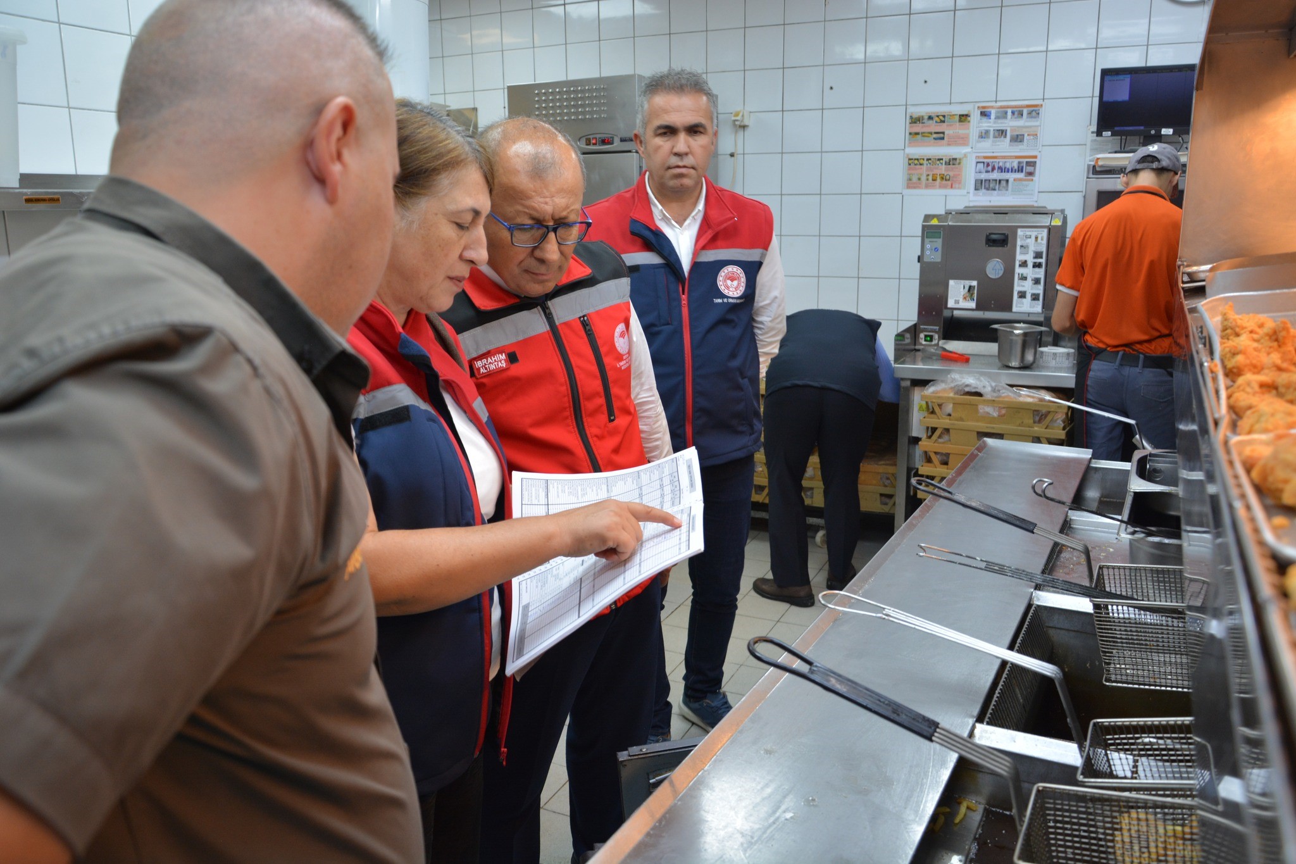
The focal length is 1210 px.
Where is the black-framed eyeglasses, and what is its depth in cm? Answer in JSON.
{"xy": [543, 232], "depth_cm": 185.5}
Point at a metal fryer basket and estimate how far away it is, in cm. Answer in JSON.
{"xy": [1148, 626], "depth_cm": 178.4}
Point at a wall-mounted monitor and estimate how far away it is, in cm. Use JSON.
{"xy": [1146, 101], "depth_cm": 403.3}
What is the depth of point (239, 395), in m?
0.897
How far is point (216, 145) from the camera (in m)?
1.000
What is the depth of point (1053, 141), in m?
4.376
